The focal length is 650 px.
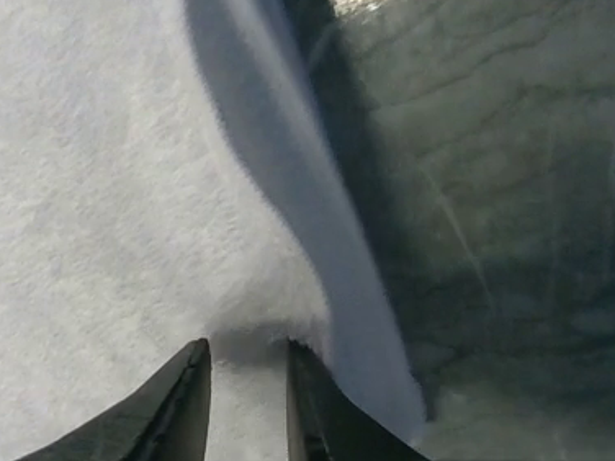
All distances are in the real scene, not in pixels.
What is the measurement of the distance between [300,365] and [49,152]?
84 mm

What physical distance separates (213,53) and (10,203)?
0.240 feet

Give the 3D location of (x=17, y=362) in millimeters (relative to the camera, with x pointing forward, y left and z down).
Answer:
(182, 86, 39)

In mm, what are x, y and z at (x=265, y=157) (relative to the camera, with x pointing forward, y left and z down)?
(138, 9, -15)

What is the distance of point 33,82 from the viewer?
15.2 cm

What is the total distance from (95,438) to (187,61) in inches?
3.20

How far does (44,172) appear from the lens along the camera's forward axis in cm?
16.0

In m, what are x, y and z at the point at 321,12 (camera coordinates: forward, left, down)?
(0.136, -0.003, -0.045)

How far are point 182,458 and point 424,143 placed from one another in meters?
0.08

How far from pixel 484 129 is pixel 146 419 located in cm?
8.5

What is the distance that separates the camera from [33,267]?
169mm

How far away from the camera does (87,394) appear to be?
182mm

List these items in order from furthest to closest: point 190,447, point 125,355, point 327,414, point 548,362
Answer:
point 125,355 > point 548,362 > point 190,447 > point 327,414

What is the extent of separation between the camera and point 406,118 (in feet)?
0.45

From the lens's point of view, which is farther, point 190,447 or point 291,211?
point 291,211

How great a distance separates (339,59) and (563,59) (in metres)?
0.04

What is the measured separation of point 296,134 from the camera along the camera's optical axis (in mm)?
137

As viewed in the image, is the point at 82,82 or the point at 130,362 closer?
the point at 82,82

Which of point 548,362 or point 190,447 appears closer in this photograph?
point 190,447

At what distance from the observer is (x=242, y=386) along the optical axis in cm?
16.7

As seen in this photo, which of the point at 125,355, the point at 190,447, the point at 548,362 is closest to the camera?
the point at 190,447

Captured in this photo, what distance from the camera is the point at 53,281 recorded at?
0.17 m

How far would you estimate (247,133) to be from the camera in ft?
0.45
